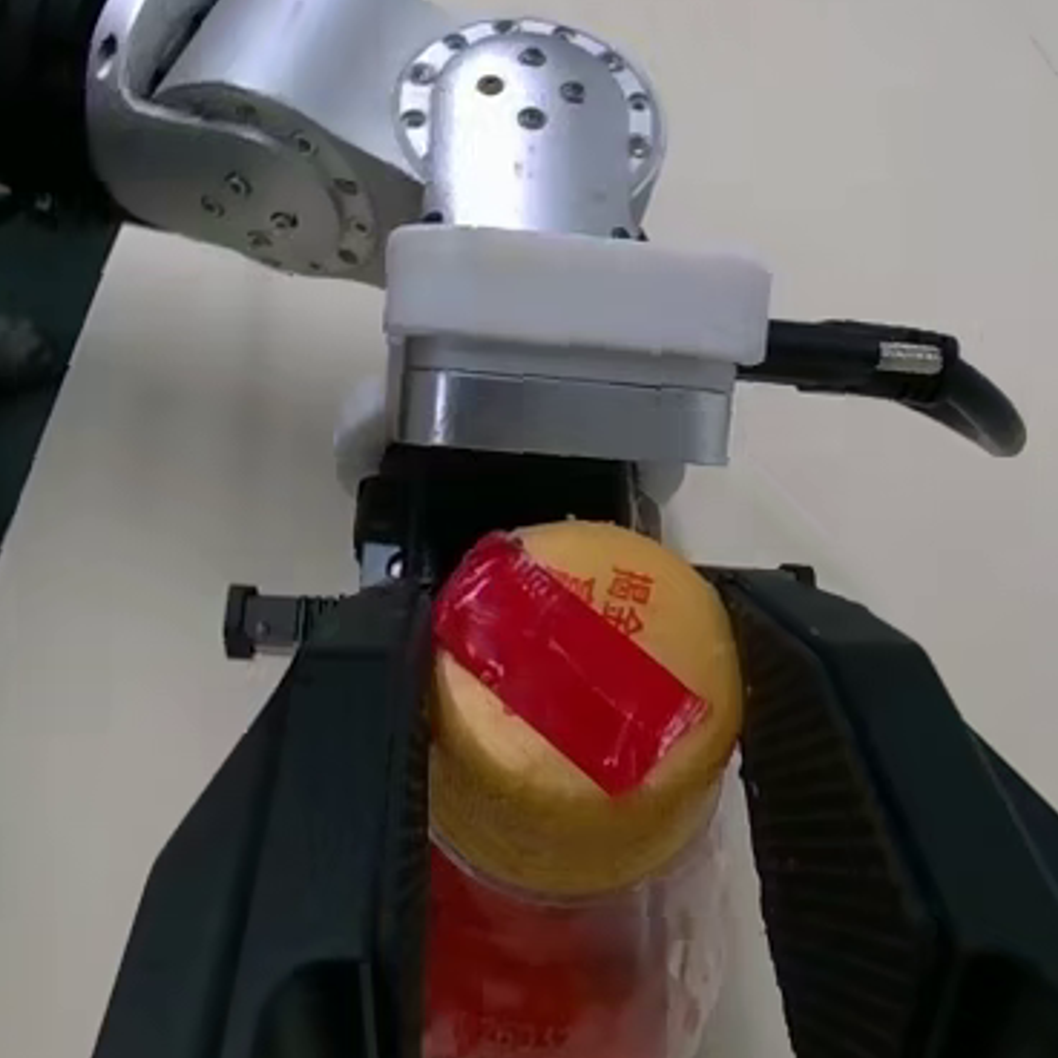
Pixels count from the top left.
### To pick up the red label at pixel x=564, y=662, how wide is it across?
12 millimetres

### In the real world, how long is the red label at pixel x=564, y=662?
23 millimetres

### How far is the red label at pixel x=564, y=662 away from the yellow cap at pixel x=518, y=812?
12 millimetres

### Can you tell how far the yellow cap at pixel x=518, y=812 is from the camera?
88 millimetres

